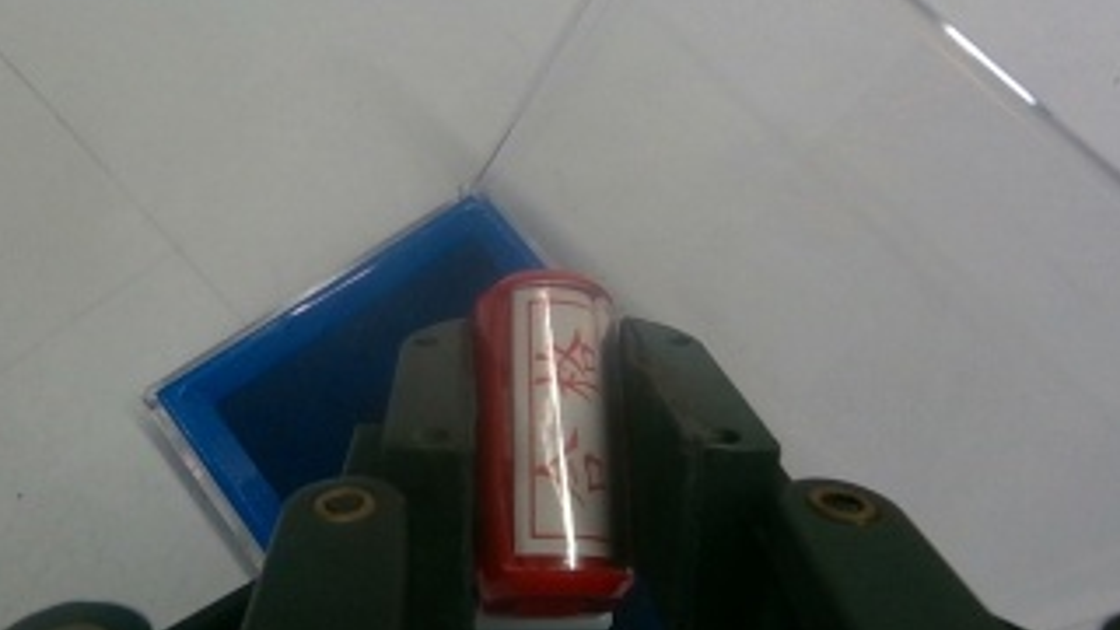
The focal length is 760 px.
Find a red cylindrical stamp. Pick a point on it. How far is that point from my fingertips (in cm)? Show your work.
Where the fingertips would meet: pixel (538, 386), depth ≈ 11.2 cm
Red cylindrical stamp: pixel (554, 575), depth ≈ 8.9 cm
Forward = object depth − fingertip depth = 8.9 − 11.2 = -2.3 cm
Right of the fingertips ≈ 0.0 cm
Down from the fingertips ≈ 2.1 cm
Total distance = √(forward² + right² + down²) = √((-2.3)² + 0.0² + 2.1²) = 3.1 cm
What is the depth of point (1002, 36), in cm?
24.1
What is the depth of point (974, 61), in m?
0.236
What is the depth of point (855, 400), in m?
0.189
